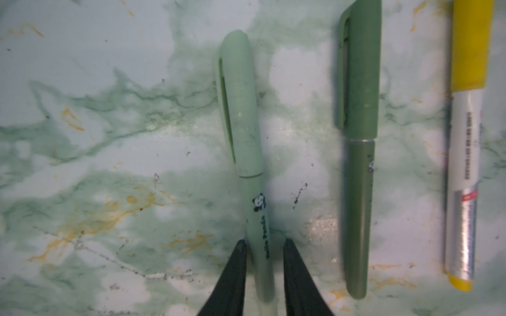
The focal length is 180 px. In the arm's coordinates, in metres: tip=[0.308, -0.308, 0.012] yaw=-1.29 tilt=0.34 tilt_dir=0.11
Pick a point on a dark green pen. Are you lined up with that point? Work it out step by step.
Dark green pen: pixel (358, 205)
Where the gripper would land: (262, 248)
Error right in the image ≈ 0.047 m
Error up in the image ≈ 0.025 m
Image right, in the arm's axes = (cos(yaw), sin(yaw)) = (cos(-1.29), sin(-1.29)) = (0.277, -0.961)
Image up, in the arm's axes = (-sin(yaw), cos(yaw)) = (0.961, 0.277)
Move = error right × image right + error up × image up = 0.047 × (0.277, -0.961) + 0.025 × (0.961, 0.277) = (0.037, -0.038) m
New position = tip + move = (0.308, -0.308) + (0.037, -0.038) = (0.345, -0.346) m
Length of the move = √(0.037² + (-0.038)²) = 0.053 m
Lined up (within 0.02 m)? 0.053 ≥ 0.02, so no
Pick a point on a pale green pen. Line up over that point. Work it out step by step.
Pale green pen: pixel (254, 191)
Where the gripper would land: (262, 248)
Error right in the image ≈ -0.004 m
Error up in the image ≈ 0.033 m
Image right, in the arm's axes = (cos(yaw), sin(yaw)) = (cos(-1.29), sin(-1.29)) = (0.277, -0.961)
Image up, in the arm's axes = (-sin(yaw), cos(yaw)) = (0.961, 0.277)
Move = error right × image right + error up × image up = -0.004 × (0.277, -0.961) + 0.033 × (0.961, 0.277) = (0.031, 0.013) m
New position = tip + move = (0.308, -0.308) + (0.031, 0.013) = (0.339, -0.295) m
Length of the move = √(0.031² + 0.013²) = 0.034 m
Already lined up (within 0.02 m)? 0.034 ≥ 0.02, so no
